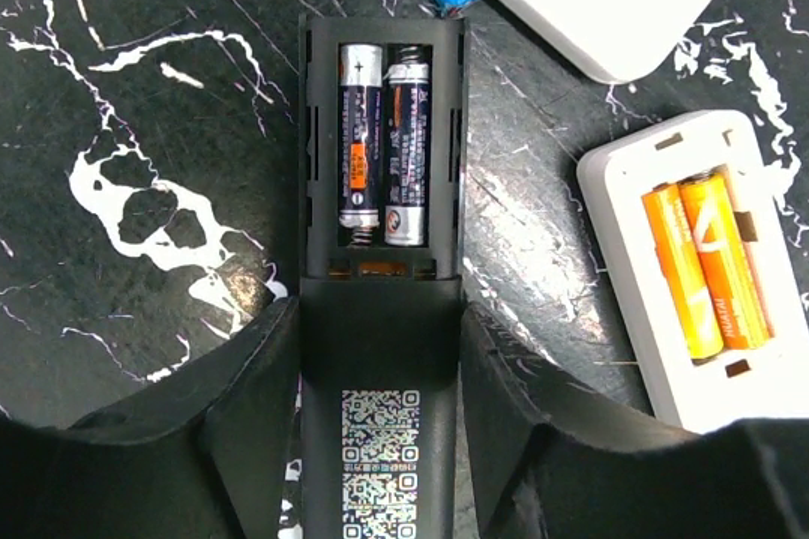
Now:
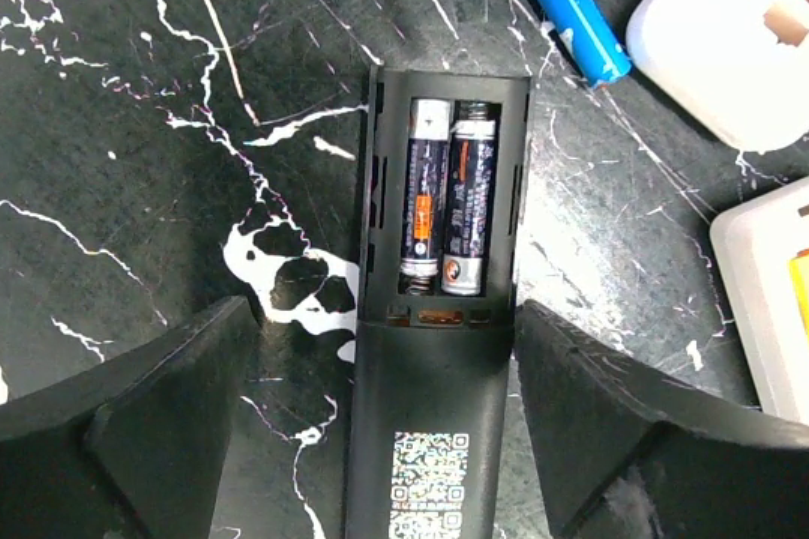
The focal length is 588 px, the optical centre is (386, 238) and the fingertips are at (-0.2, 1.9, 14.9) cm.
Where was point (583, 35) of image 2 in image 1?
out of view
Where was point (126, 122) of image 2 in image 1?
out of view
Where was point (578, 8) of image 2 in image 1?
out of view
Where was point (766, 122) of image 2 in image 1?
[628, 55]
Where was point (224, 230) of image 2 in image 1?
[70, 158]
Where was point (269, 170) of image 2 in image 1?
[115, 96]
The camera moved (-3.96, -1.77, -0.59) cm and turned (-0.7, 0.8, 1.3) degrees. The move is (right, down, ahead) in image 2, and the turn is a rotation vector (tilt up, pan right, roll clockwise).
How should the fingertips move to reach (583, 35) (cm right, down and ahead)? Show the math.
In image 1: out of view, so can't triangulate
Estimated depth ~ 13.6 cm
Right of the camera = (x - centre x) * depth / focal length = (583 - 386) * 13.6 / 588 = 4.6 cm
Down from the camera = (y - centre y) * depth / focal length = (35 - 238) * 13.6 / 588 = -4.7 cm
From the fingertips = (right, down, depth) - fingertips = (4.6, -4.7, 13.6) - (-0.2, 1.9, 14.9) = (4.8, -6.6, -1.3) cm
Is that point where the fingertips would close? no
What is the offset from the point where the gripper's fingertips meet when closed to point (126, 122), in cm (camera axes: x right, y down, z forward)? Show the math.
In image 1: out of view, so can't triangulate
Estimated depth ~ 14.3 cm
Right of the camera = (x - centre x) * depth / focal length = (126 - 386) * 14.3 / 588 = -6.3 cm
Down from the camera = (y - centre y) * depth / focal length = (122 - 238) * 14.3 / 588 = -2.8 cm
From the fingertips = (right, down, depth) - fingertips = (-6.3, -2.8, 14.3) - (-0.2, 1.9, 14.9) = (-6.1, -4.7, -0.6) cm
Is that point where the fingertips would close? no
